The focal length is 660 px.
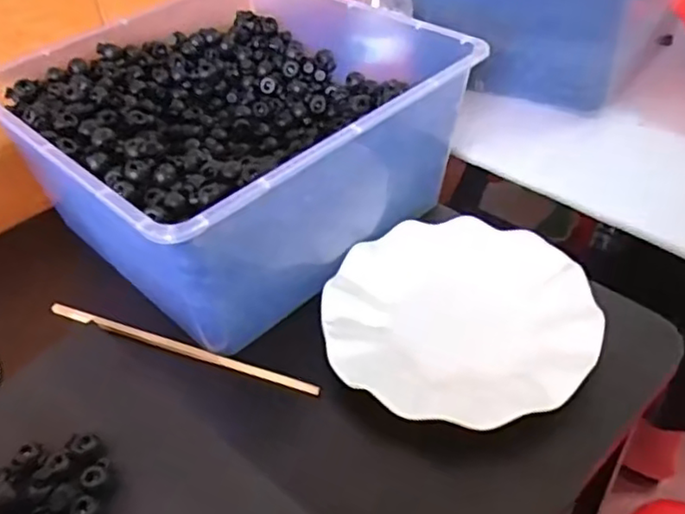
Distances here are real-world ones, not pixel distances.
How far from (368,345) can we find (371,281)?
62mm

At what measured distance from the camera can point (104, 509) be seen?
377mm

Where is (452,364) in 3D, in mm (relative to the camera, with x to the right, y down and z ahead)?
(74, 73, 453)

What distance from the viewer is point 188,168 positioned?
48.0cm

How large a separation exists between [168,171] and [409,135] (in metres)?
0.180

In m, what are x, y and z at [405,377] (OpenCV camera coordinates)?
(0.041, 0.080, 0.441)

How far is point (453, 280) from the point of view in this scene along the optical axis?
0.505 metres

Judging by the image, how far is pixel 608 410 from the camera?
42.2cm

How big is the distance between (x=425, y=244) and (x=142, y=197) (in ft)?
0.720

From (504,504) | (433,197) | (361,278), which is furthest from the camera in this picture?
(433,197)

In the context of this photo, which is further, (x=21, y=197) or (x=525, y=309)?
(x=21, y=197)

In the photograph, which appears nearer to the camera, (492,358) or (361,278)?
(492,358)

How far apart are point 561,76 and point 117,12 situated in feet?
1.408

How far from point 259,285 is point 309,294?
60 millimetres

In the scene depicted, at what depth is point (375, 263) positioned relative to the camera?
1.688ft

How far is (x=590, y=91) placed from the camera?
0.646 meters

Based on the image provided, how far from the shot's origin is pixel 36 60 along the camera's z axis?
0.548 m

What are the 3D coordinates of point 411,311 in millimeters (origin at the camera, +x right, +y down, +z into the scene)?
(50, 40, 486)

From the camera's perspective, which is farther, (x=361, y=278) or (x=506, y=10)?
(x=506, y=10)

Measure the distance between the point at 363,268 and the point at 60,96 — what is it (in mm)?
277

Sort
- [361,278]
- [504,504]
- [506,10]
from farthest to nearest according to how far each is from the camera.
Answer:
[506,10], [361,278], [504,504]

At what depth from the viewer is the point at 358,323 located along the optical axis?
0.471 m

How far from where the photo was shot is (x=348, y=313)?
47.6cm
